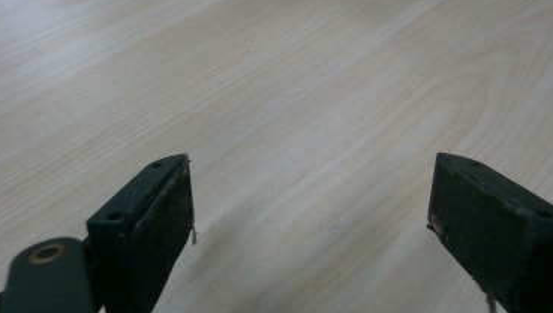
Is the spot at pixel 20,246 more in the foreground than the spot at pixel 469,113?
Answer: yep
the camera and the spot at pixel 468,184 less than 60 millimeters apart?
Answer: nope
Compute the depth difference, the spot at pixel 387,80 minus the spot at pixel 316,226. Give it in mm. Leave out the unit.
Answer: 33
